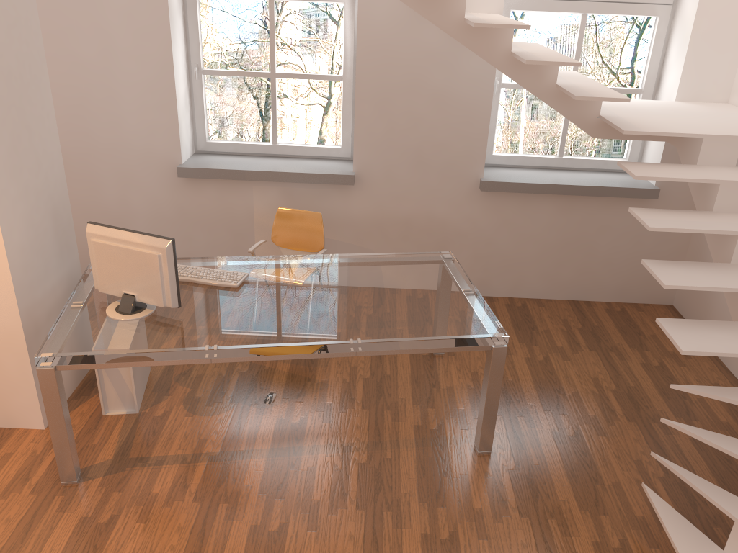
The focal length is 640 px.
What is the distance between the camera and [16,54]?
3111 mm

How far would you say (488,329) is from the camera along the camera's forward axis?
326 cm

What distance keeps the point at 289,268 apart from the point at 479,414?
1393 mm

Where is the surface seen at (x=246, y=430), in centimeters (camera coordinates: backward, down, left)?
(-362, 87, 70)

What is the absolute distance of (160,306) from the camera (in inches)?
127

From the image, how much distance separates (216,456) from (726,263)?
2.83 metres

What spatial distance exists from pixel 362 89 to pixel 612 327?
102 inches

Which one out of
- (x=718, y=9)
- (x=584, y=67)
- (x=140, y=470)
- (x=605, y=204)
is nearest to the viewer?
(x=140, y=470)

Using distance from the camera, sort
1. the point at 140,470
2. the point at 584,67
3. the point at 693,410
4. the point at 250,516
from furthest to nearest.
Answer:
the point at 584,67, the point at 693,410, the point at 140,470, the point at 250,516

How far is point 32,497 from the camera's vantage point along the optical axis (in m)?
3.11

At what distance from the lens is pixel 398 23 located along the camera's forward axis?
440 cm

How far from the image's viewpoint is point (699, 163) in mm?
3640

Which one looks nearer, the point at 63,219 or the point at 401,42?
the point at 63,219

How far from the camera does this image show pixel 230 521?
302cm

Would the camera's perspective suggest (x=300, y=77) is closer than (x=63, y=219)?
No

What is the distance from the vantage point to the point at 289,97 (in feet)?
22.0

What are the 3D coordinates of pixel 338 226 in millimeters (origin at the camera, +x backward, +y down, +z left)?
(-5053, -396, 242)

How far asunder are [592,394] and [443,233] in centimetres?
169

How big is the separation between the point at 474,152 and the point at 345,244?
48.6 inches

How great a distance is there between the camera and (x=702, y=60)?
176 inches

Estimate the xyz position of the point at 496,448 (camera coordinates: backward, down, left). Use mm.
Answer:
(-3564, 963, -713)

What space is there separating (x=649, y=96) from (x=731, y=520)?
124 inches

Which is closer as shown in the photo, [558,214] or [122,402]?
[122,402]
